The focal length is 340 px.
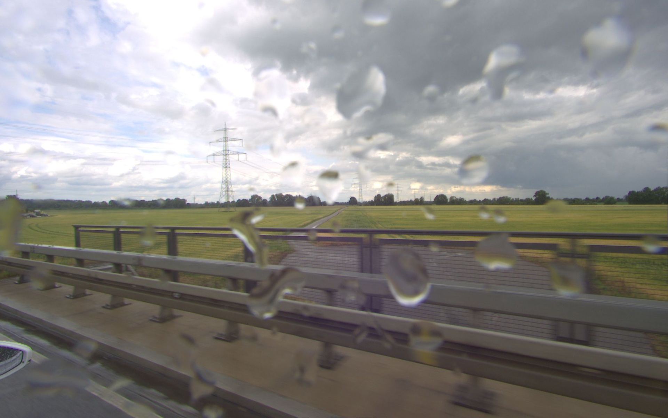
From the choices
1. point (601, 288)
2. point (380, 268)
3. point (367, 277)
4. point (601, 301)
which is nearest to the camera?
point (380, 268)

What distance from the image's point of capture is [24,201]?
29877 mm

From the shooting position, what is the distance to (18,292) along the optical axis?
650cm

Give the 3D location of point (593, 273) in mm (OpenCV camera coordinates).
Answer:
(2201, 478, 2904)

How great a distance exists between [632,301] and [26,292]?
2563cm

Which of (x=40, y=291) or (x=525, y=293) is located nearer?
(x=40, y=291)

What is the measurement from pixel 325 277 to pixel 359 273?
139 inches

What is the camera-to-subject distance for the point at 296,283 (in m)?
25.0

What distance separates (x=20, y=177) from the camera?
96.8 feet

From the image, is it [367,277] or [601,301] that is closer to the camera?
[601,301]

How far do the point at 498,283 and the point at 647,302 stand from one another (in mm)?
8464

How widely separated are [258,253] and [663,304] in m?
21.2

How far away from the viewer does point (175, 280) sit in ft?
20.1

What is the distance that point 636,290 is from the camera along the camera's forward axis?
1917 cm

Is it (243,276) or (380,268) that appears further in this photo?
(243,276)

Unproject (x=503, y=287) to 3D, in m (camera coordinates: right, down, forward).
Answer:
(11.96, 4.90, 24.17)

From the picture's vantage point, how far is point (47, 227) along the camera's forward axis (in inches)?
3118

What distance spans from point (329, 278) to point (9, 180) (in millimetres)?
28929

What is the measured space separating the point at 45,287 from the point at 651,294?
2547 centimetres

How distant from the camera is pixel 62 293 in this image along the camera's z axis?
6281mm

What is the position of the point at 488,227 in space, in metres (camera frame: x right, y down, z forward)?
(31.12, 2.32, 68.70)

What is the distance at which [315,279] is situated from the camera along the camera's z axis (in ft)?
86.5

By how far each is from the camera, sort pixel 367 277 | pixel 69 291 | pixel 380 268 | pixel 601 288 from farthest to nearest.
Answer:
pixel 367 277 → pixel 601 288 → pixel 69 291 → pixel 380 268
